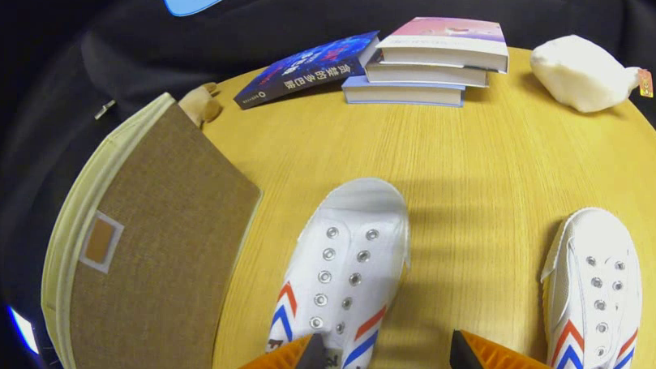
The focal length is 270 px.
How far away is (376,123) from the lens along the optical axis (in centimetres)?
34.2

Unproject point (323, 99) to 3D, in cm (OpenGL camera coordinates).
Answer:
(-1.5, 16.6, -43.4)

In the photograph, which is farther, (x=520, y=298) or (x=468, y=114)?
(x=468, y=114)

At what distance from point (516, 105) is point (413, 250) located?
0.291 metres

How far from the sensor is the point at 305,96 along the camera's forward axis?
46.3 cm

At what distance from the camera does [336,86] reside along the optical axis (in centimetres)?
45.1

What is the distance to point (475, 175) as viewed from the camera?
0.233m

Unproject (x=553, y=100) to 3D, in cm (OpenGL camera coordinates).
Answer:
(32.3, 17.4, -28.2)

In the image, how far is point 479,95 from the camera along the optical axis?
0.330m

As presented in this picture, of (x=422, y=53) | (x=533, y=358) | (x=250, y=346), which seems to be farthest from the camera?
(x=422, y=53)

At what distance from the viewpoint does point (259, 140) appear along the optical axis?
411mm

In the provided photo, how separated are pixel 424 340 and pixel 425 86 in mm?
327

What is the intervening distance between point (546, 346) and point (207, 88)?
2.883 ft

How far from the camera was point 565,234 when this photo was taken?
127 millimetres

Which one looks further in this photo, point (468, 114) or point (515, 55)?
point (515, 55)

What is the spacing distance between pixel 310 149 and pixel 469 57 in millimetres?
240

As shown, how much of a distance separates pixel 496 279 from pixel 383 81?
312mm

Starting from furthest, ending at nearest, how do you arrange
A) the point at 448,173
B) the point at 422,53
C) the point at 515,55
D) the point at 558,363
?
the point at 515,55 → the point at 422,53 → the point at 448,173 → the point at 558,363

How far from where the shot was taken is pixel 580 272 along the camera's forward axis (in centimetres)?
10.1

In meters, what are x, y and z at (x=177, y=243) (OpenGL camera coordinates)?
(-0.131, -0.049, -0.197)

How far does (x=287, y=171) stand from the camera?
33.2 cm

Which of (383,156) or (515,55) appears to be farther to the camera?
(515,55)

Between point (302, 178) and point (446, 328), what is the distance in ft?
0.768
